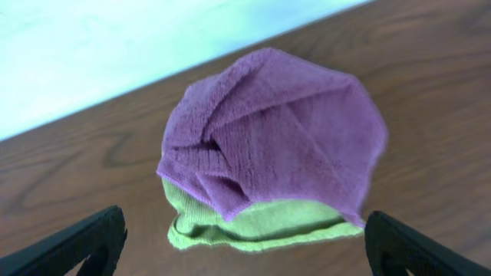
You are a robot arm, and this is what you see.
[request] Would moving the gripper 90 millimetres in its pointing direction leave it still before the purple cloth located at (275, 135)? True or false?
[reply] true
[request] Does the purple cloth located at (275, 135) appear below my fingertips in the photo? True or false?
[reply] false
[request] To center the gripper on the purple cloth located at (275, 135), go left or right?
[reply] right
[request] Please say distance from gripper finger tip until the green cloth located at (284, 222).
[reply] 137 millimetres
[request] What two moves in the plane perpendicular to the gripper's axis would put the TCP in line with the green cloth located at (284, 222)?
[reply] right by 36 millimetres, then down by 90 millimetres
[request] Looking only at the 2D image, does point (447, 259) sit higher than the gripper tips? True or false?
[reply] false
